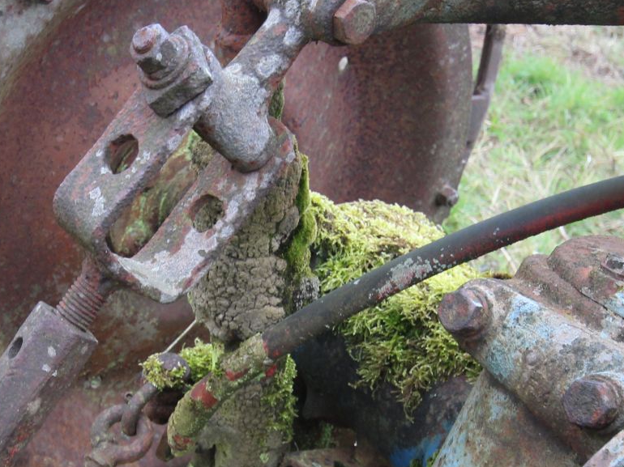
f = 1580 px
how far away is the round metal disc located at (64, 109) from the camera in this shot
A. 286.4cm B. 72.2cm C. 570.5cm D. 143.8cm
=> D.
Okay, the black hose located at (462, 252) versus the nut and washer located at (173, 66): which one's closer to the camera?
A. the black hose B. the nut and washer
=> B.
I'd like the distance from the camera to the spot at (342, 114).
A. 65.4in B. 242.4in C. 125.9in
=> A.
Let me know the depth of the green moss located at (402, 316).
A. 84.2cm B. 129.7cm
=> B.
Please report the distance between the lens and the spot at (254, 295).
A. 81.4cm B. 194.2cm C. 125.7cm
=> C.
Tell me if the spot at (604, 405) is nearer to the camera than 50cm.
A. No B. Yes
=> A.
